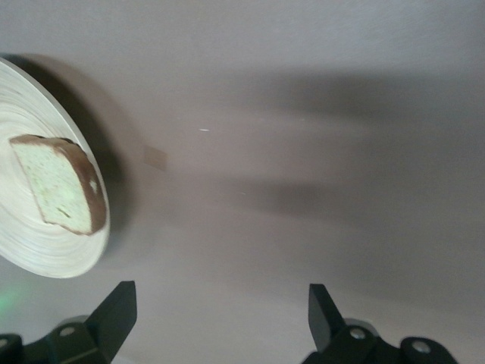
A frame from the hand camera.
[request] Compute the x-y correction (end-effector frame, no approach) needed to point the gripper at the bread. Give it in inches. Round it.
[reply] Left 7 inches / up 1 inch
[request] Report the distance the bread lies ahead of the fingertips along the gripper's heading. Give it in inches. Round it.
[reply] About 6 inches
[request] How far laterally do the gripper fingers have to travel to be aligned with the plate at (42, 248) in inches? Round it.
[reply] Left 11 inches
